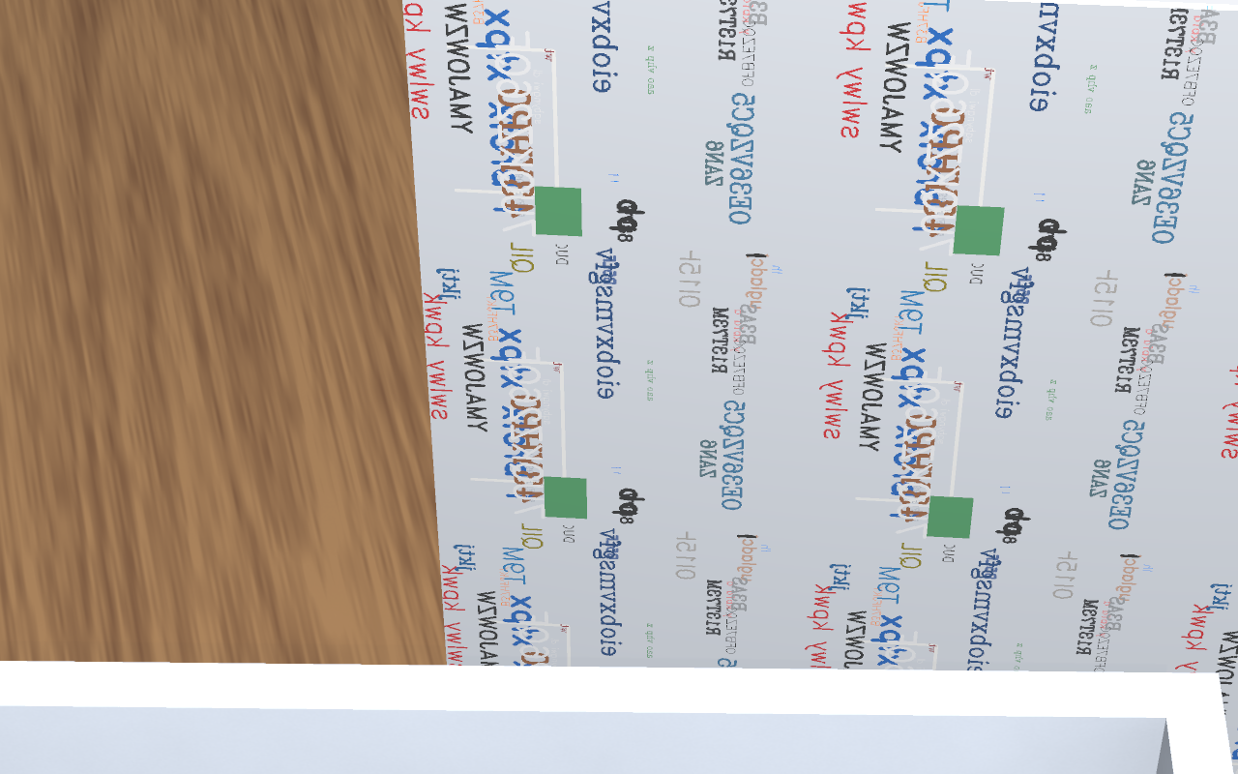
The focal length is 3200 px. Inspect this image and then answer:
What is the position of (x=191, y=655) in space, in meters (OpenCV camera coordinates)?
(-0.120, 0.076, 0.900)

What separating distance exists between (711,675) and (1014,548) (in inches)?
3.66

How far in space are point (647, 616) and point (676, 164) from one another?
0.141 m

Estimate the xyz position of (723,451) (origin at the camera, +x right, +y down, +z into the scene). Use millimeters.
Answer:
(23, 14, 713)

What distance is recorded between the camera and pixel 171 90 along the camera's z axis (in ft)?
3.533

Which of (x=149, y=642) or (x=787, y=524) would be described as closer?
(x=787, y=524)

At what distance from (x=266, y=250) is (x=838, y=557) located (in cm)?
33.8

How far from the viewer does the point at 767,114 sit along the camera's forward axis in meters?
0.644

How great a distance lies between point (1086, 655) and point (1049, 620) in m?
0.015

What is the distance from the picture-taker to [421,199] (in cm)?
66.7

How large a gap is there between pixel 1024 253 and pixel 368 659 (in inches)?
11.79

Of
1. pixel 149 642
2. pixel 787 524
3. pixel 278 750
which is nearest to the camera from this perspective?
pixel 278 750

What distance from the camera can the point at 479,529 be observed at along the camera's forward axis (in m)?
0.738

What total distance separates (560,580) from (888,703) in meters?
0.109

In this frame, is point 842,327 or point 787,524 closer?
point 842,327

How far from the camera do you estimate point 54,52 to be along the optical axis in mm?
1091

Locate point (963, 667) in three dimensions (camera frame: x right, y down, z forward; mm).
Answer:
(82, 67, 759)

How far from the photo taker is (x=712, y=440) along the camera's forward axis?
711mm

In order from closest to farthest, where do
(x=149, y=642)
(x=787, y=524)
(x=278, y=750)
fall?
(x=278, y=750) → (x=787, y=524) → (x=149, y=642)

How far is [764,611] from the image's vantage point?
75.1 centimetres

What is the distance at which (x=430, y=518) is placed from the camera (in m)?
0.937

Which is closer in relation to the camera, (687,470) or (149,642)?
(687,470)

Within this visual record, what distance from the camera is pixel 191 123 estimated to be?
1.065 metres
